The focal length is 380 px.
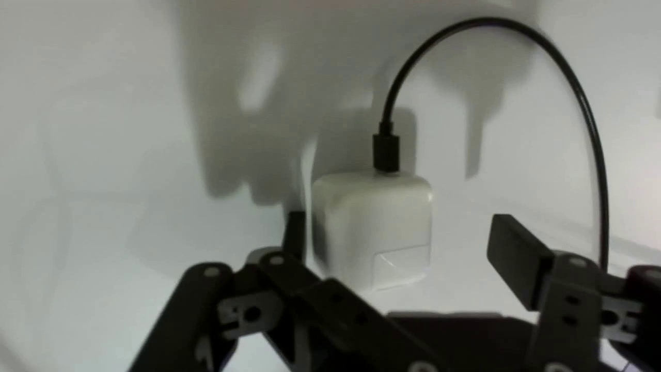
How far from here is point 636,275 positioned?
11.0 centimetres

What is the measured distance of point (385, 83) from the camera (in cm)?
16.1

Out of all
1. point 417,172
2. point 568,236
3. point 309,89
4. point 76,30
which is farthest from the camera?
point 568,236

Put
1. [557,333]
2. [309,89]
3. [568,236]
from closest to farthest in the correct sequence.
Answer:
[557,333], [309,89], [568,236]

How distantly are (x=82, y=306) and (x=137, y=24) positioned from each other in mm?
104

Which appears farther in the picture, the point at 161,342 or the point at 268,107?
the point at 268,107

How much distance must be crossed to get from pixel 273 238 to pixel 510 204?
126 mm

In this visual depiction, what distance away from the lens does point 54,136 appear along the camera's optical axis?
126 millimetres

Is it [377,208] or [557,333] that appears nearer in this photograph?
[557,333]

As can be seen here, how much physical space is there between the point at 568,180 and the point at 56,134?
9.33 inches

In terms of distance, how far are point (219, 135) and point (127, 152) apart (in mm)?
32

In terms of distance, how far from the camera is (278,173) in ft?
0.507

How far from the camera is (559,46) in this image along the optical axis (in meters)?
0.187

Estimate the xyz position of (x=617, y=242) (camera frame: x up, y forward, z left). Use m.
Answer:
(-0.033, 0.233, -0.176)

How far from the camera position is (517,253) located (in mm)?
139

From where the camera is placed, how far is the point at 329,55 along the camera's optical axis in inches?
5.92

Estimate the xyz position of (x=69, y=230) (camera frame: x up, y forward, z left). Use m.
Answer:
(-0.015, 0.134, 0.092)

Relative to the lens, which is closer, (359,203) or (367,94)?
(359,203)

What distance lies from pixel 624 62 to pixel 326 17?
0.551 ft

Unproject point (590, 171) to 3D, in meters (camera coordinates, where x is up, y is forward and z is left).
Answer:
(0.009, 0.212, -0.145)

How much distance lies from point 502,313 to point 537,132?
0.102 metres

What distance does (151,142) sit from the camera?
13.7cm

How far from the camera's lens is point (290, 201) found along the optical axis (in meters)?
0.159
